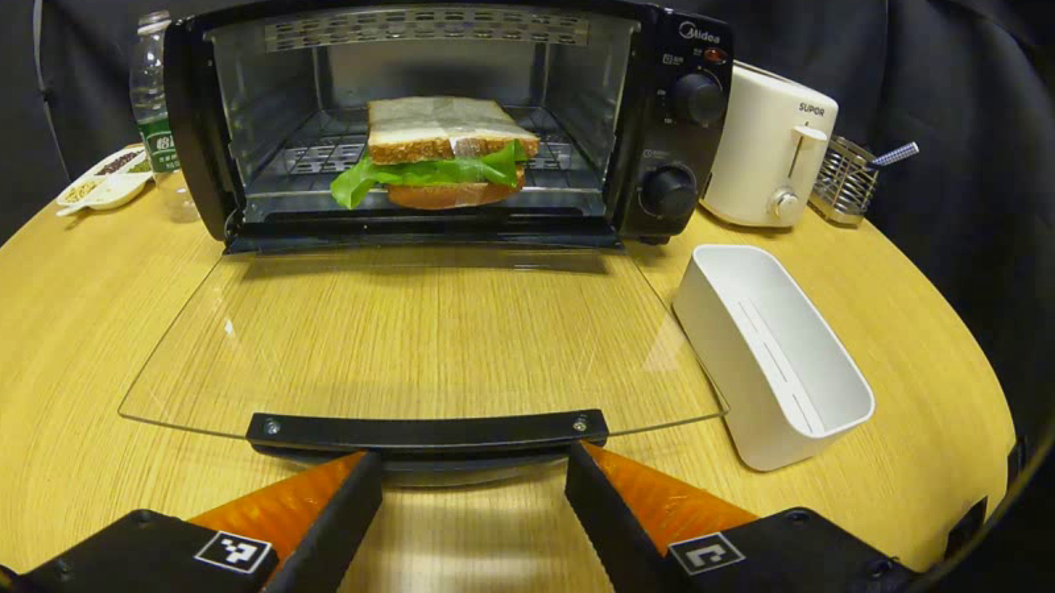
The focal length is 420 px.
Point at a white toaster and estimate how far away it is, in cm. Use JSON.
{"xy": [782, 116], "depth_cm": 24.8}
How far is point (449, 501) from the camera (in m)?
0.152
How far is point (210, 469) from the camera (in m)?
0.149
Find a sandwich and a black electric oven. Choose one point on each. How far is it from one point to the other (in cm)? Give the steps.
Sandwich: at (449, 149), depth: about 23.2 cm
Black electric oven: at (600, 70), depth: about 24.3 cm
Difference across the image: about 12.3 cm
Depth difference = 24.3 - 23.2 = 1.1 cm
Distance = sqrt(difference across the image^2 + depth difference^2) = sqrt(12.3^2 + 1.1^2) = 12.3 cm
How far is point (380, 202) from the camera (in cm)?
25.6
